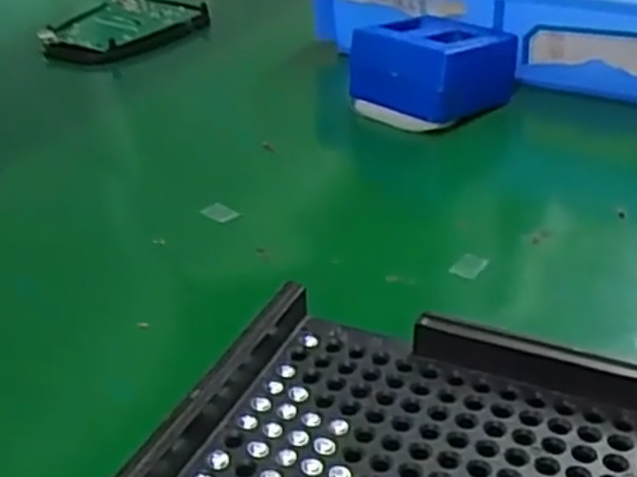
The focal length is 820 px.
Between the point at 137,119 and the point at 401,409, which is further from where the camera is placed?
the point at 137,119

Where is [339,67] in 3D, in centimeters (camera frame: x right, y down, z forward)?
(1.1, -8.6, 41.6)

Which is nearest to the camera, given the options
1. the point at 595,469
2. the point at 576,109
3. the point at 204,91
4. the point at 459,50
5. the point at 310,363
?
the point at 595,469

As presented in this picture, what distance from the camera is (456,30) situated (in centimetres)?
35.4

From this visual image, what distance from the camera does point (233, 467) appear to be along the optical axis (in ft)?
0.529

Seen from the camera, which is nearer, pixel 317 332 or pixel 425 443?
pixel 425 443

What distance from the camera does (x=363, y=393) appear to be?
179mm

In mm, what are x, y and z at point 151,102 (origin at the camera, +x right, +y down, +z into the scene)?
(-87, -71, 435)

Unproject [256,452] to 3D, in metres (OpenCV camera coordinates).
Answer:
(-0.013, 0.043, 0.165)

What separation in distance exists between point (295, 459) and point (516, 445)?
44 millimetres

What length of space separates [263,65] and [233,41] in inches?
0.88

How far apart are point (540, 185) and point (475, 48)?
8.8 cm

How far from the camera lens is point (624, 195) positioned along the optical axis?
0.367 m

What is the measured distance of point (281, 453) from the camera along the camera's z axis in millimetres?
164

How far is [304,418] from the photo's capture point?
0.567 ft

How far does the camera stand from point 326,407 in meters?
0.175

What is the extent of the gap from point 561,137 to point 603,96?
26 millimetres

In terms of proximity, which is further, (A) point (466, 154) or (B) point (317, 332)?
(A) point (466, 154)

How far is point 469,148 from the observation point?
39.0cm

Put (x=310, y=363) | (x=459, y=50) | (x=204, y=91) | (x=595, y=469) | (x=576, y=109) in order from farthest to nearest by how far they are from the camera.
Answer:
(x=204, y=91) > (x=576, y=109) > (x=459, y=50) > (x=310, y=363) > (x=595, y=469)

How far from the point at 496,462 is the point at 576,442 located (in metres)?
0.018

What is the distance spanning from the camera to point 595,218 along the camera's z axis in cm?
37.8

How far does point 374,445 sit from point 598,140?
0.243m
